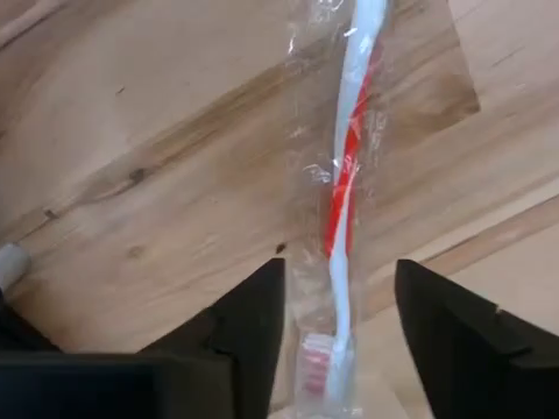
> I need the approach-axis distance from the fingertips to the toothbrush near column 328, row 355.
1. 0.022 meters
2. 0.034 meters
2
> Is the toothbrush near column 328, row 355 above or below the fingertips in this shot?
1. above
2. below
2
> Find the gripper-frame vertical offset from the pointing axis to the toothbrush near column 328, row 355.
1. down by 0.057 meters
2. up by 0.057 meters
1
